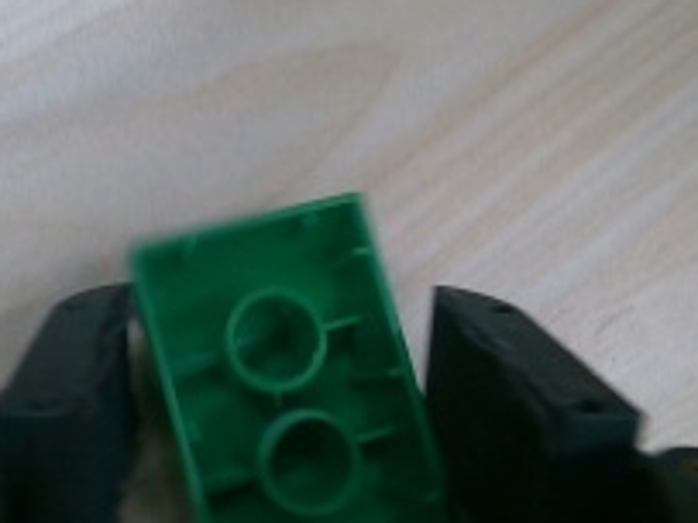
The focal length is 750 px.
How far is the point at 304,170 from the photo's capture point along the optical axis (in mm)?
125

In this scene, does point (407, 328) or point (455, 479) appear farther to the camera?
point (407, 328)

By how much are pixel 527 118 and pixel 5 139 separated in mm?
89

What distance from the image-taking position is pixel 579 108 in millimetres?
144

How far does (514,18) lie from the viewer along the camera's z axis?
5.63 inches

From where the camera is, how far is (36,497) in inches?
2.54

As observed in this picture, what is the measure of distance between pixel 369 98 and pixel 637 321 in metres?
0.06

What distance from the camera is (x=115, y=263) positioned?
0.369ft

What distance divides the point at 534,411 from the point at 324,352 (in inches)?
0.98

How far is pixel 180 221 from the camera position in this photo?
11.7cm

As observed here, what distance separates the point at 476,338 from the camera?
8.6cm

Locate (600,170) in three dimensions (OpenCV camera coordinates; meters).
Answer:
(0.043, -0.016, 0.142)

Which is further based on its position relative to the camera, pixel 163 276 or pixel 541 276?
pixel 541 276

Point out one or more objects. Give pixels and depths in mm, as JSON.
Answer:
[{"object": "green brick", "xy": [293, 431], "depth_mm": 88}]

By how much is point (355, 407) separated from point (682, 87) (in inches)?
3.88

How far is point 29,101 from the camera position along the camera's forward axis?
0.369ft

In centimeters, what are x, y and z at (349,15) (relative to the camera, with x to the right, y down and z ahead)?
(-0.1, -4.2, 13.3)

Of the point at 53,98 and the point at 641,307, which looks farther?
the point at 641,307
